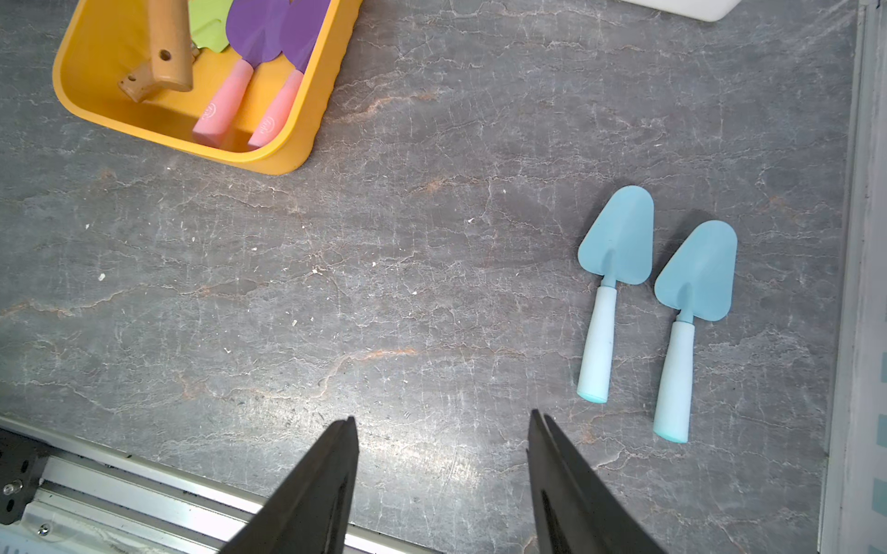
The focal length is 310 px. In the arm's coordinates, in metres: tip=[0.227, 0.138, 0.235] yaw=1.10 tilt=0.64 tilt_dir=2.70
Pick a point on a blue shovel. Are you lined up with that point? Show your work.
Blue shovel: pixel (615, 241)
Where the gripper would land if lowered straight down: (443, 364)
Offset right in the picture ≈ 0.176 m
Offset up in the picture ≈ 0.118 m
Picture right, in the arm's axes = (cos(yaw), sin(yaw)) = (cos(1.10), sin(1.10)) = (0.454, 0.891)
Picture up, in the arm's axes = (-sin(yaw), cos(yaw)) = (-0.891, 0.454)
Move = offset right × picture right + offset up × picture up = 0.176 × (0.454, 0.891) + 0.118 × (-0.891, 0.454) = (-0.025, 0.210) m
Target = tip + move = (0.227, 0.138) + (-0.025, 0.210) = (0.202, 0.348) m
Length of the move = √((-0.025)² + 0.210²) = 0.211 m
Lined up (within 0.02 m)? 0.211 ≥ 0.02, so no
